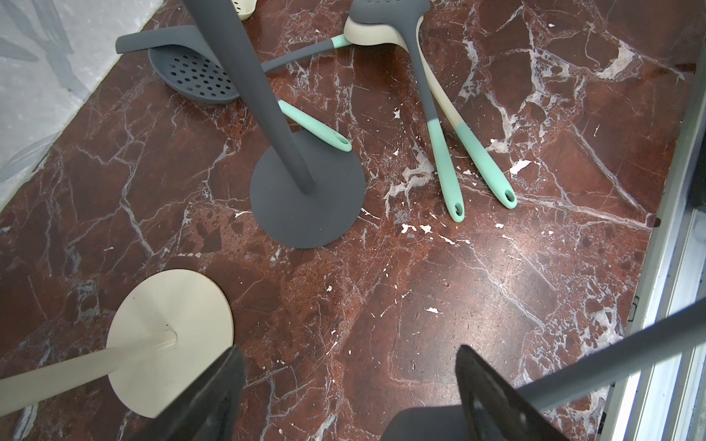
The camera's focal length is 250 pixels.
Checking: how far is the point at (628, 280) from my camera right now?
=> 10 inches
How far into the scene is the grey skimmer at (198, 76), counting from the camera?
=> 11 inches
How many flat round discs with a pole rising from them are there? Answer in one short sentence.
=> There are two flat round discs with poles.
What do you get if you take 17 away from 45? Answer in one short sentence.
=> Taking 17 away from 45 leaves 28.
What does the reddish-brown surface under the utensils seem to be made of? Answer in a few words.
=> Polished marble or similar stone
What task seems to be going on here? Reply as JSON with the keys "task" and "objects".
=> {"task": "picking up or sorting kitchen utensils", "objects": "cooking utensils"}
